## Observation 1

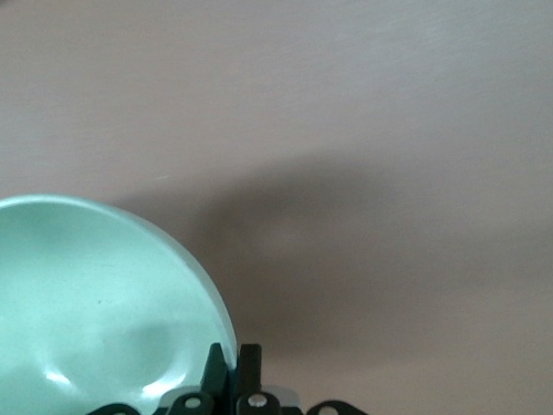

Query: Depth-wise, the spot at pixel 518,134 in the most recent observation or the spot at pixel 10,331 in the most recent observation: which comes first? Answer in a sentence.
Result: Pretty sure it's the spot at pixel 10,331 in the most recent observation.
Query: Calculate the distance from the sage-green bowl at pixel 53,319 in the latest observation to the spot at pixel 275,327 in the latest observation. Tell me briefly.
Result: 133 mm
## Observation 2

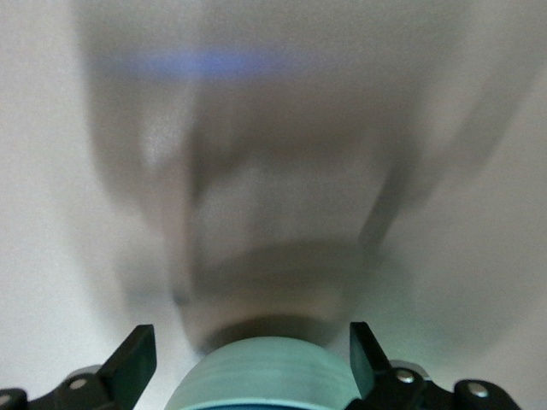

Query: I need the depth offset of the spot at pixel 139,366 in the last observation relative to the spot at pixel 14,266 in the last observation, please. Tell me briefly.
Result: Estimated -28 mm.
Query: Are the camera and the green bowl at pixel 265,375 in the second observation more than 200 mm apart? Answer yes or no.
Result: No
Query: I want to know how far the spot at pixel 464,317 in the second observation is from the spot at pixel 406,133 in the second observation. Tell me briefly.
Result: Approximately 148 mm.
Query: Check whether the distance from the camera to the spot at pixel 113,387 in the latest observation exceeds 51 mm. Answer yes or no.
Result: Yes
